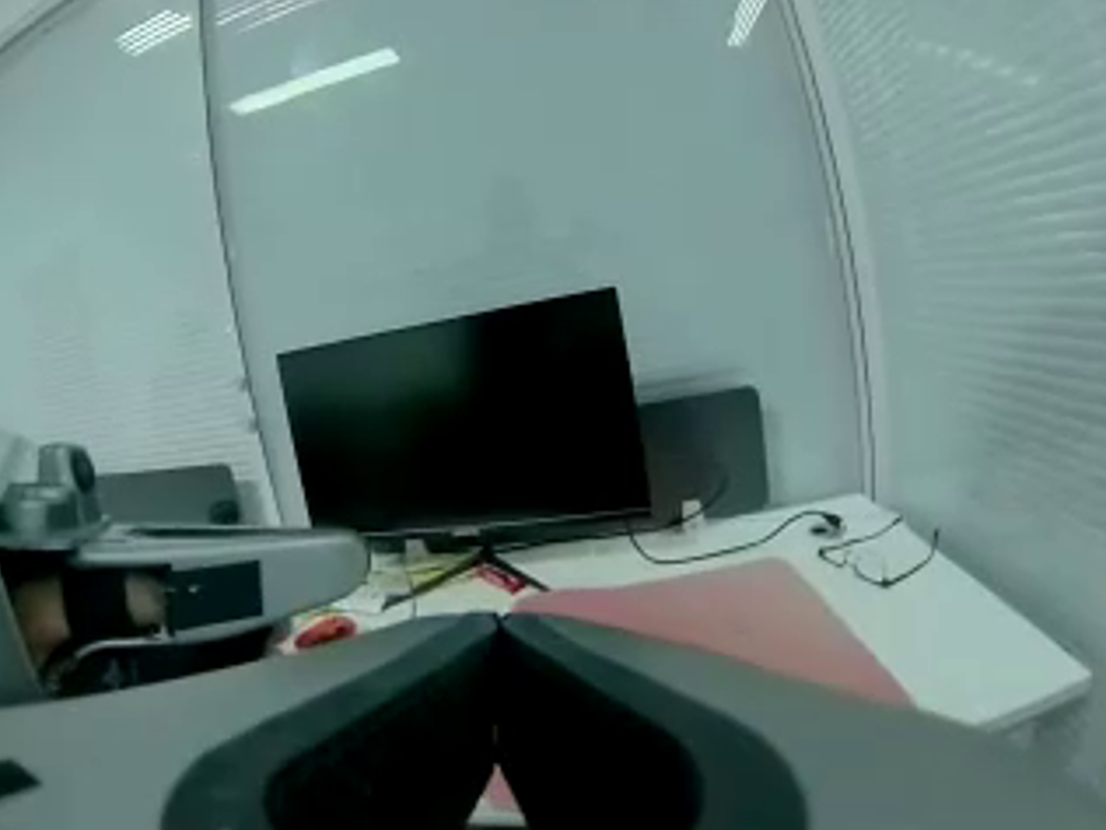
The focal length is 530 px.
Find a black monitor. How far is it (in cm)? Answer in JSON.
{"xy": [488, 422], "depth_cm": 85.2}
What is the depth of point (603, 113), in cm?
93.1
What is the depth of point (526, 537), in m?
0.990
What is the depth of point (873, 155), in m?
0.730
